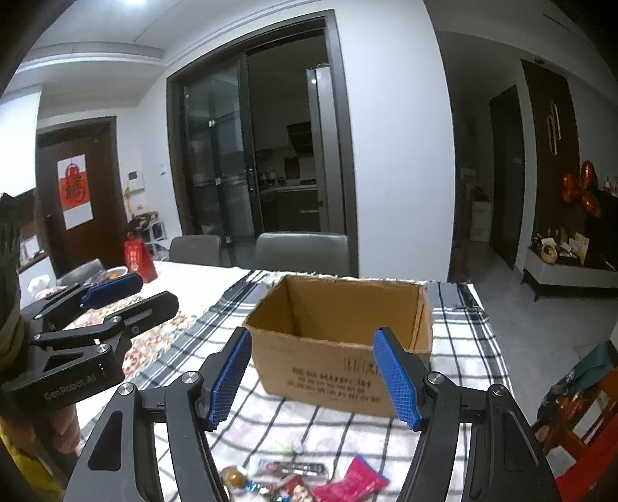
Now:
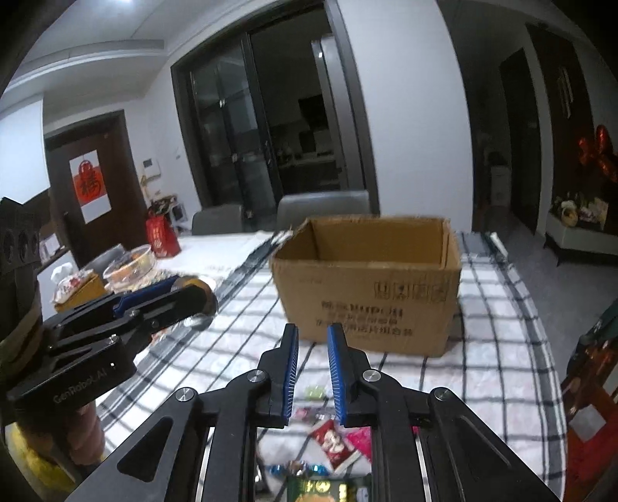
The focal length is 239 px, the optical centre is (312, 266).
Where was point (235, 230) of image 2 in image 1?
[212, 263]
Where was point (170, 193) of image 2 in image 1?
[152, 209]
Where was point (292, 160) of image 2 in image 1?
[275, 185]
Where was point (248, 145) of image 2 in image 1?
[233, 168]
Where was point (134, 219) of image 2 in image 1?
[114, 232]
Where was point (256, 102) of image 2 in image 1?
[245, 126]
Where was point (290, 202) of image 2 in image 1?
[269, 238]
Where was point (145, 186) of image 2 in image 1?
[127, 199]
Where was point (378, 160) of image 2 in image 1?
[360, 196]
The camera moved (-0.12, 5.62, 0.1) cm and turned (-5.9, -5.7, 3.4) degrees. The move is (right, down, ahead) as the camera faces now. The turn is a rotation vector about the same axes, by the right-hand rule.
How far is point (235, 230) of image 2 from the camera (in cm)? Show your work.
Match in image 1: (212, 263)
Lens distortion: too large to triangulate
Depth ≈ 95.4 cm
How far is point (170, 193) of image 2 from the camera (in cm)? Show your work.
Match in image 1: (152, 209)
Lens distortion: too large to triangulate
Depth ≈ 204.6 cm
